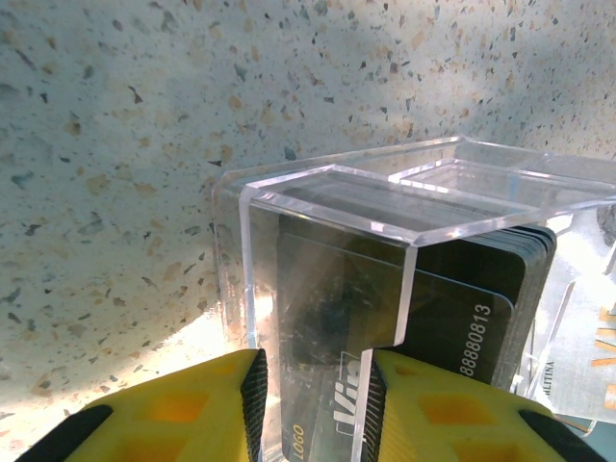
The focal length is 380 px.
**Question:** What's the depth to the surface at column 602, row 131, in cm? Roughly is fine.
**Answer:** 21 cm.

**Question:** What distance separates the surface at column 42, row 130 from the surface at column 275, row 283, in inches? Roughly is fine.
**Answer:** 2 in.

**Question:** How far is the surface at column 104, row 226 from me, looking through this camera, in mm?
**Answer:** 78 mm.

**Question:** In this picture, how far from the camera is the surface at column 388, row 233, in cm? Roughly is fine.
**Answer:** 7 cm.

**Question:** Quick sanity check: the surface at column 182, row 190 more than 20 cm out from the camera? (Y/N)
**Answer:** N.

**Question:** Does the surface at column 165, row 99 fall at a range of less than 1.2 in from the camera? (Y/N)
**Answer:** N.

